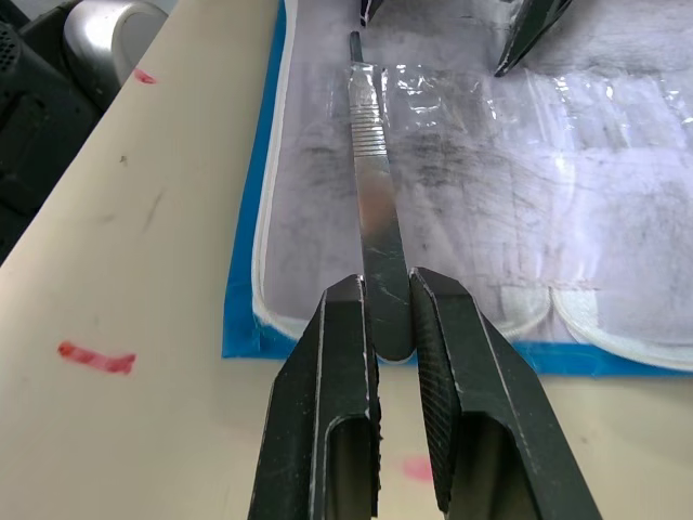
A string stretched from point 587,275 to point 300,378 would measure 3.7 inches.
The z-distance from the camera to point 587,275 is 4.7 inches.
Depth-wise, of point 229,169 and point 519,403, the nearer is point 519,403.
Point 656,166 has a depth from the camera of 5.3 inches.
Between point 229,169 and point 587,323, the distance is 4.4 inches.
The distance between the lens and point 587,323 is 4.4 inches.
